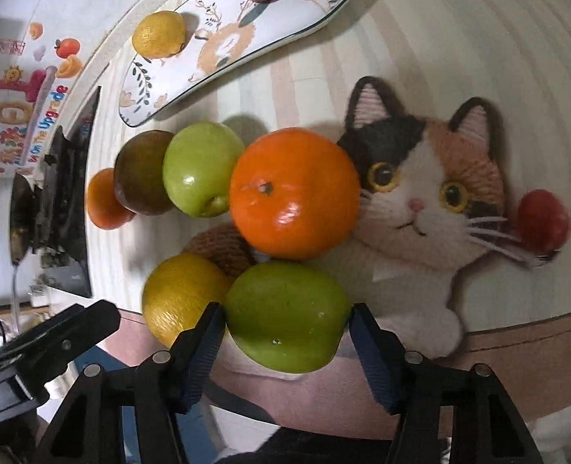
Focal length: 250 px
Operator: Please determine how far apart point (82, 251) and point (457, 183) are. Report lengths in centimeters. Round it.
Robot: That's roughly 49 centimeters.
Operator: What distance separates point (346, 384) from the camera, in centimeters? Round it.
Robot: Looks like 13 centimeters.
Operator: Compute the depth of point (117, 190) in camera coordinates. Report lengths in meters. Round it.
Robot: Point (117, 190) sits about 0.15 meters away.
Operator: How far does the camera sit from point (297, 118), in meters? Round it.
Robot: Its depth is about 0.15 meters.
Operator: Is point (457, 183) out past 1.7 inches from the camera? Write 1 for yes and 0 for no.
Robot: 1
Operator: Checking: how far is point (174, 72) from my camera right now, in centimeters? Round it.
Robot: Roughly 20 centimeters.
